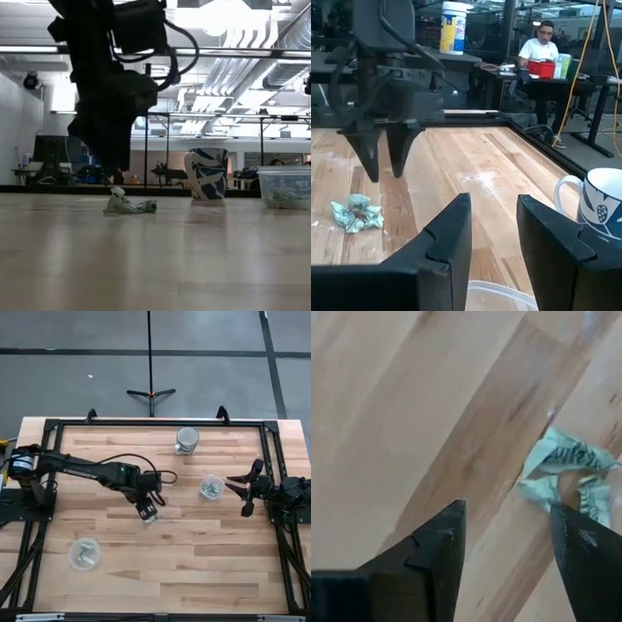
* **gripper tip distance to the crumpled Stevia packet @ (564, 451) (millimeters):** 53
